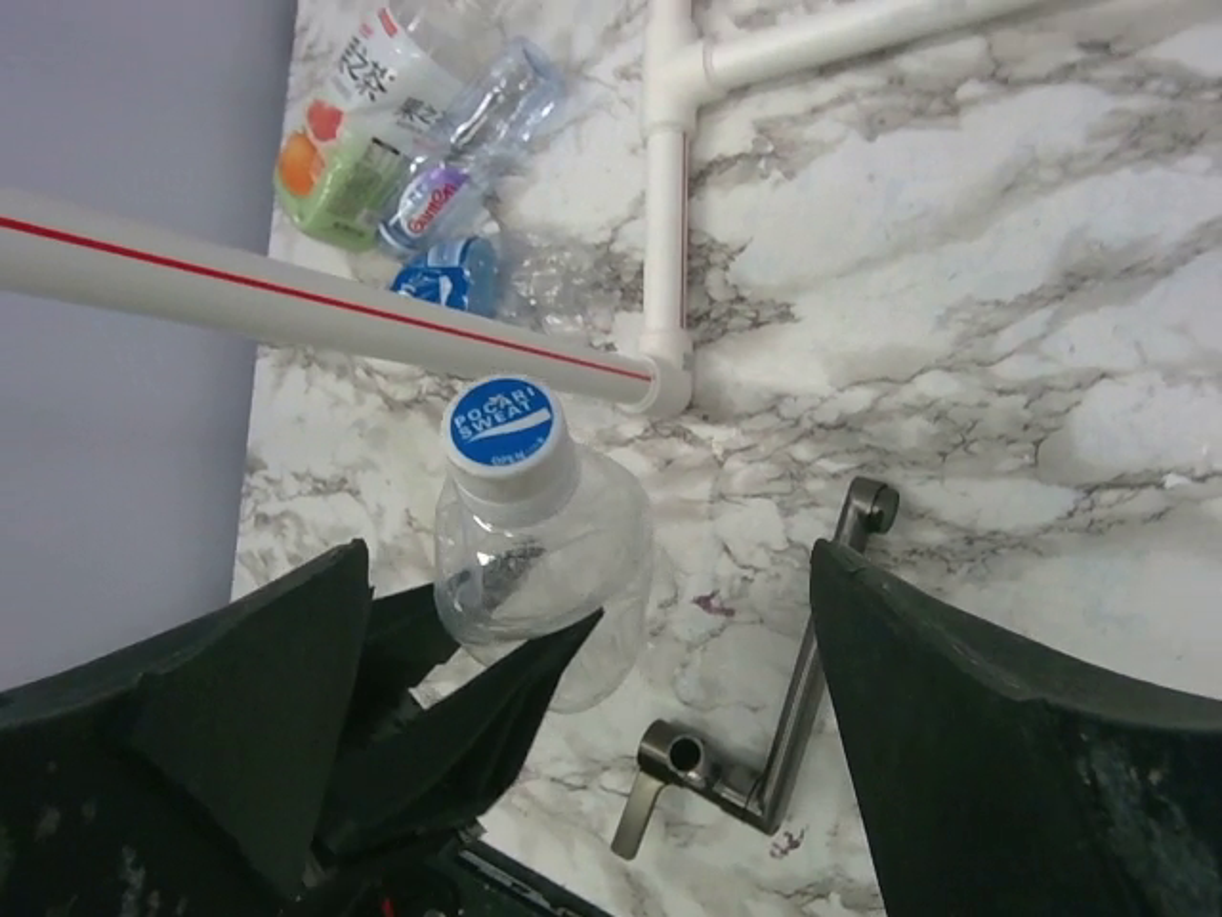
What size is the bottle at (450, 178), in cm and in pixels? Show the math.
Physical size ≈ 17.9 cm
Endpoints: (396, 255), (541, 53)
Size in pixels = √((541 - 396)² + (255 - 53)²) = 249 px
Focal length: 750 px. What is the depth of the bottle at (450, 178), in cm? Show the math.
Distance from the camera = focal length × physical size / size in pixels = 750 × 17.9 / 249 = 53.9 cm
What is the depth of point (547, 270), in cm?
52.1
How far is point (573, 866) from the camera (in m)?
0.487
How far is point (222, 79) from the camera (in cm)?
71.6
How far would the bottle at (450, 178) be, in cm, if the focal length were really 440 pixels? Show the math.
Distance from the camera = focal length × physical size / size in pixels = 440 × 17.9 / 249 = 31.6 cm
